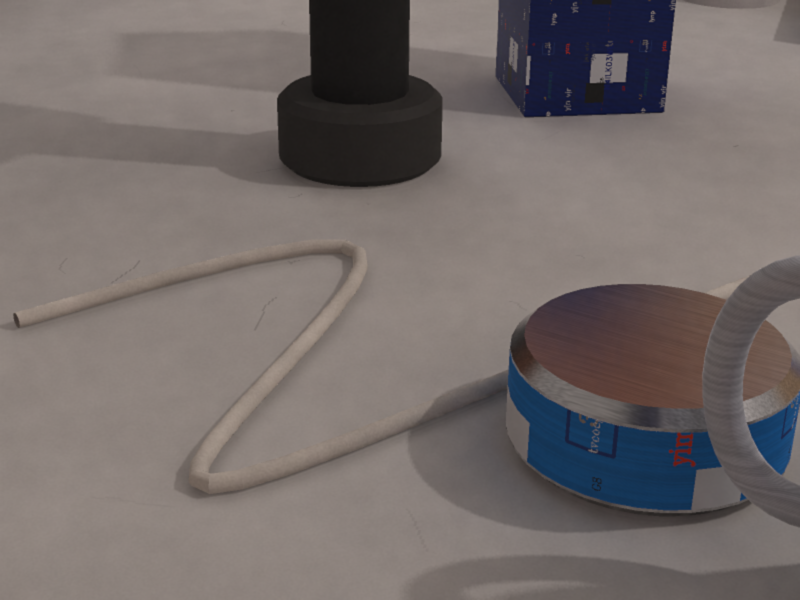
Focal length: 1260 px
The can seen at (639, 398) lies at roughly 33.9 cm from the camera.
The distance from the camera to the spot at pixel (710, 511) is 34.8 cm.
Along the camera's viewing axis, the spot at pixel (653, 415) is 33.4 cm out.
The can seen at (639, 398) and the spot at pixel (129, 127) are 38.8 cm apart.
